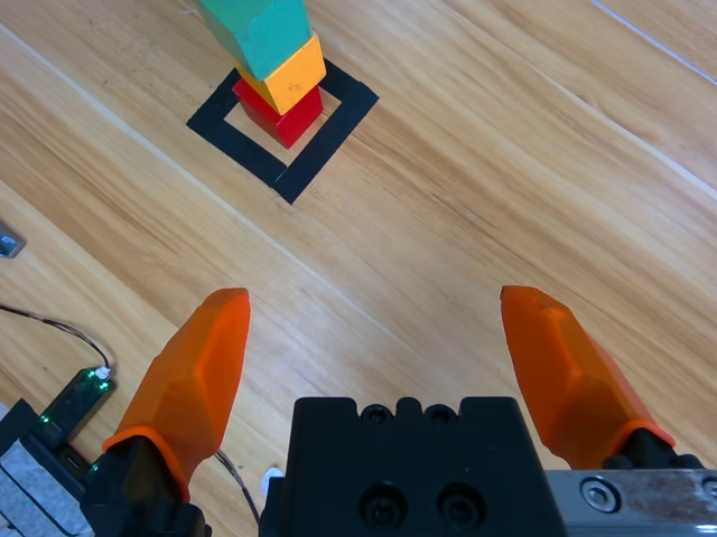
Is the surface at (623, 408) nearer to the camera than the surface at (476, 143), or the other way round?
surface at (623, 408)
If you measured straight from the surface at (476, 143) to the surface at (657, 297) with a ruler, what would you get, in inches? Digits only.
6.5
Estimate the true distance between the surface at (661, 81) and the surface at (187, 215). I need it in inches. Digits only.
14.0
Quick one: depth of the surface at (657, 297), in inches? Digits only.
11.8
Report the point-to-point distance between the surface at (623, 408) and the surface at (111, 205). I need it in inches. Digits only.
13.4
